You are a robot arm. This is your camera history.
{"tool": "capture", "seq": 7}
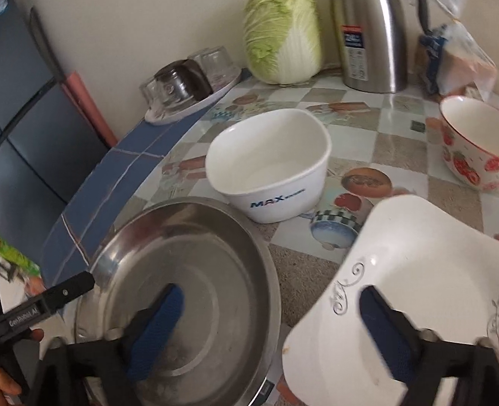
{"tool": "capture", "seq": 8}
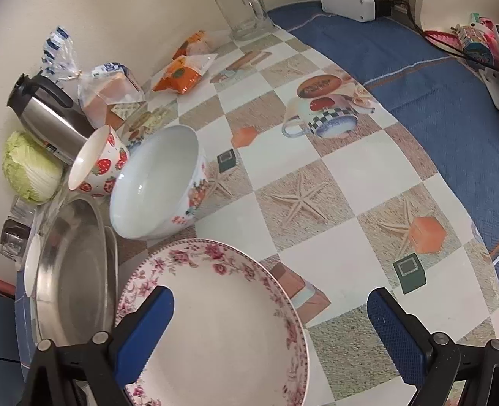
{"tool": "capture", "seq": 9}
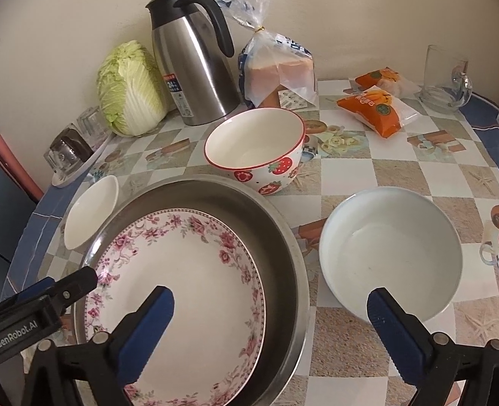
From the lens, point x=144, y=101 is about 16.2 inches away.
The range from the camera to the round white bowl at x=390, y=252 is 6.8 inches.
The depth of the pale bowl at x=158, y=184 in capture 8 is 9.3 inches.
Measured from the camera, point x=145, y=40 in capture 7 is 24.6 inches away.
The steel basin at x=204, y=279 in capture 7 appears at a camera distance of 8.2 inches.
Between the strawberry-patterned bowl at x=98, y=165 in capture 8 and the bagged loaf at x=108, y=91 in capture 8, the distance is 7.5 inches.
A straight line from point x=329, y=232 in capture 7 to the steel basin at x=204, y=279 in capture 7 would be 4.9 inches long.
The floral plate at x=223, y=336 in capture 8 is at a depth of 6.3 inches.
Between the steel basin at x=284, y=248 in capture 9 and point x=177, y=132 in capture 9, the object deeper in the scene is point x=177, y=132 in capture 9.
